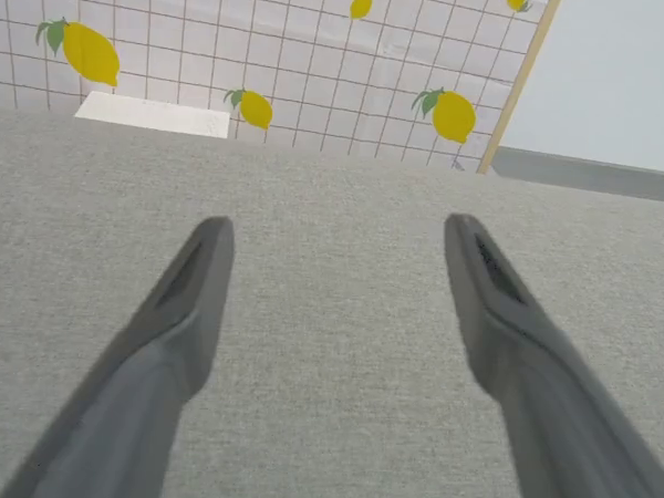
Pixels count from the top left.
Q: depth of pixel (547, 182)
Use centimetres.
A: 112.0 centimeters
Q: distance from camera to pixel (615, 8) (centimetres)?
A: 90.3 centimeters
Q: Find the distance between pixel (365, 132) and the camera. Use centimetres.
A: 83.9 centimeters
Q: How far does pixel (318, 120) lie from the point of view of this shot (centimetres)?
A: 82.1 centimeters
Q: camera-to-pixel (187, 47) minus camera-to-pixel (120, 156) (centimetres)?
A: 41.4 centimeters
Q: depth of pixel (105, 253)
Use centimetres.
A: 24.8 centimeters
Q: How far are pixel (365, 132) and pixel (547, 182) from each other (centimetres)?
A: 48.1 centimeters
